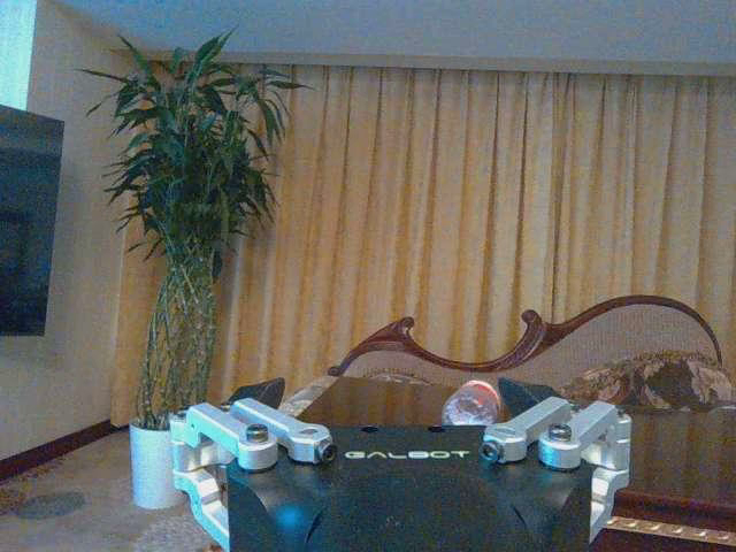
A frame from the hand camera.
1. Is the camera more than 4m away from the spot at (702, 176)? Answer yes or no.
no
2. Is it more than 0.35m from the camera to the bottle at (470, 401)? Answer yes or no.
yes
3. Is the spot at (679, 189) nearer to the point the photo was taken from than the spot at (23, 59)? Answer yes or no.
no
